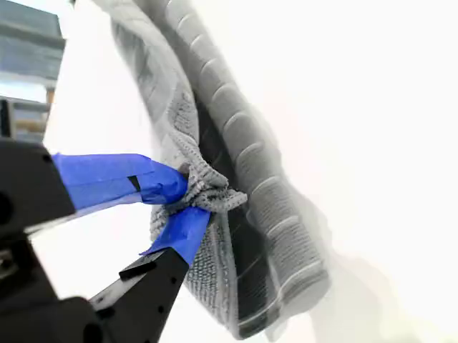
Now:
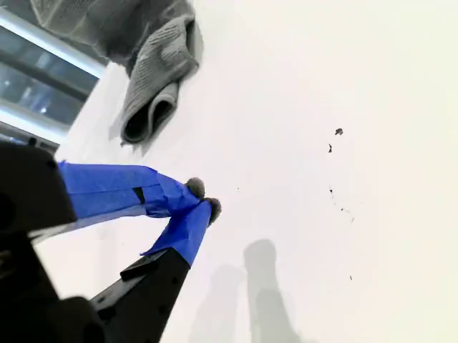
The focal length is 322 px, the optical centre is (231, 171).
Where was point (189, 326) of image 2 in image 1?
[423, 313]
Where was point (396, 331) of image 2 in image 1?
out of view
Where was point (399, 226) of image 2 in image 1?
out of view
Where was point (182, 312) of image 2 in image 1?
[402, 297]
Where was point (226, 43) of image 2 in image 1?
out of view
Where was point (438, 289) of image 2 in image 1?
out of view
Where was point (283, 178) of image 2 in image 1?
out of view
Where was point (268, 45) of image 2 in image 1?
out of view
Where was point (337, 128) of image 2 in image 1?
out of view
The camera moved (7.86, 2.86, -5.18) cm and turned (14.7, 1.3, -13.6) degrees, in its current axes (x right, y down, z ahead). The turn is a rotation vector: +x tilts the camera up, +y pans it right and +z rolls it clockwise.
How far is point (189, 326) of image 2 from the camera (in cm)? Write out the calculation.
Match in image 1: (423, 313)
Lens distortion: small
Without the rotation = (423, 313) rotated by (-14.7, -1.3, 13.6) degrees = (392, 475)
Parallax in x = 392 - 189 = 203 px
Pixels from centre = 392 - 231 = 161 px
Depth = (focal length * move right - pixels from centre * move ahead) / parallax = (322 * 7.86 - 161 * (-5.18)) / 203 = (2530.92 - (-833.98)) / 203 = 3364.9 / 203 = 16.6 cm
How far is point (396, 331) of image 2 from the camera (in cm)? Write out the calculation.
Match in image 1: out of view, so can't triangulate
Estimated depth: about 9.8 cm
